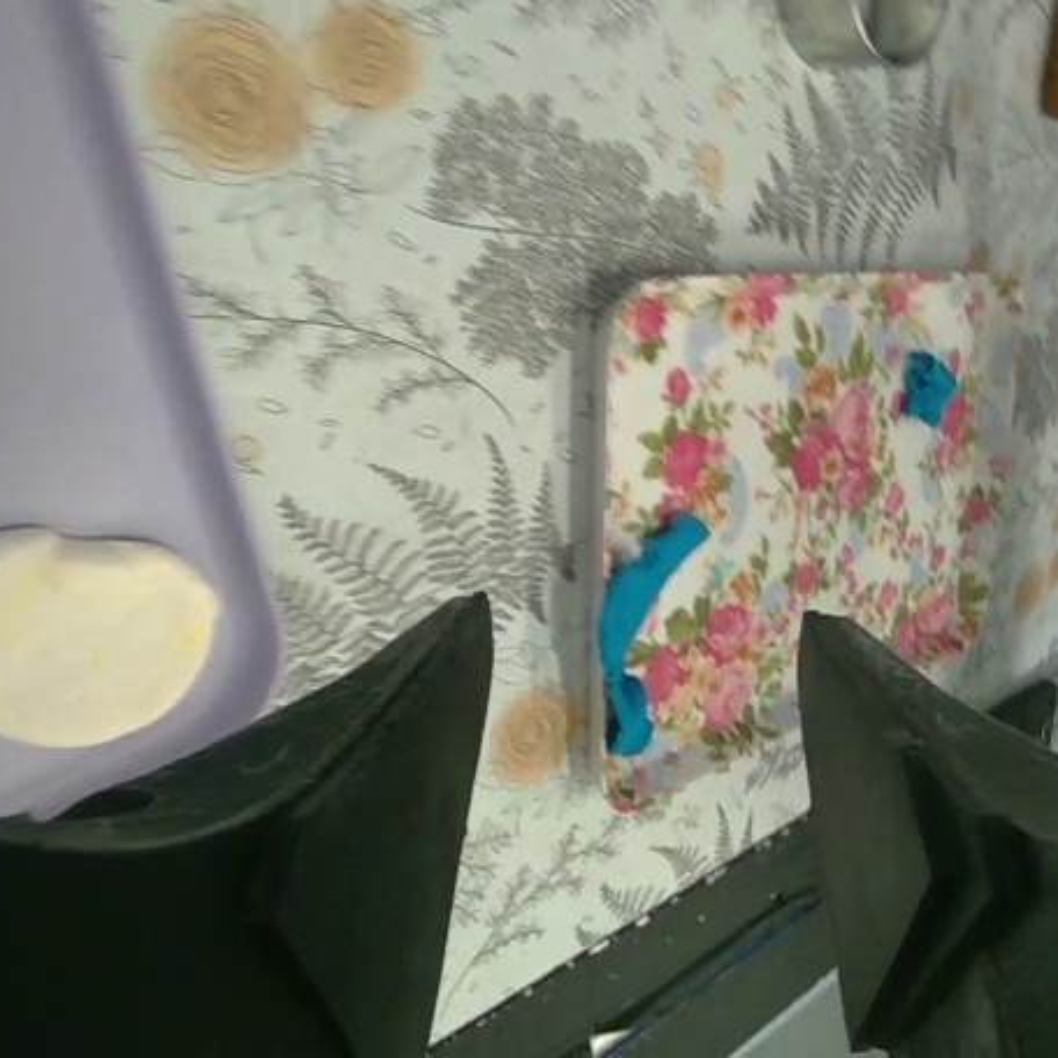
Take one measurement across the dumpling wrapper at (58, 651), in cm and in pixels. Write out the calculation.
True span ≈ 5.5 cm
Opposite edges: (46, 746), (74, 539)
Span in the image = sqrt((74 - 46)^2 + (746 - 539)^2) = 209 px
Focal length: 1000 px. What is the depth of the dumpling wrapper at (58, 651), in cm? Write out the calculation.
Distance from the camera = focal length * true span / span in the image = 1000 * 5.5 / 209 = 26.3 cm
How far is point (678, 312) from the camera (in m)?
0.380
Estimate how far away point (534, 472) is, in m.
0.351
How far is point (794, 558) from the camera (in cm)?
46.4
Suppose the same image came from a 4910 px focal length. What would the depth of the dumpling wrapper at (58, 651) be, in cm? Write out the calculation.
Distance from the camera = focal length * true span / span in the image = 4910 * 5.5 / 209 = 129.2 cm
